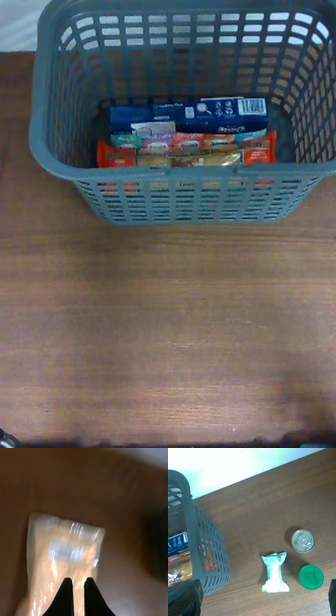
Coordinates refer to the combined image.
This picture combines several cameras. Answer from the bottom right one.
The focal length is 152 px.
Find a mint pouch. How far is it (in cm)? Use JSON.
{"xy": [275, 571], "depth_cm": 46.3}
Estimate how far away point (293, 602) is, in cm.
46.8
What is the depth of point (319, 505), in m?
0.547
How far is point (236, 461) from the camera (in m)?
0.538
